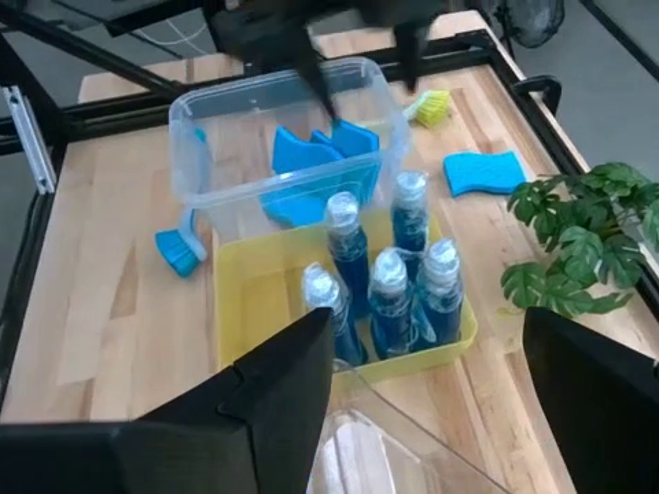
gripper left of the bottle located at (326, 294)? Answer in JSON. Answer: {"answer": false}
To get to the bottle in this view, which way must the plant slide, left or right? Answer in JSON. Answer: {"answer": "left"}
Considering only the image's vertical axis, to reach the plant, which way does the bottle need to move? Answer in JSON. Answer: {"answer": "up"}
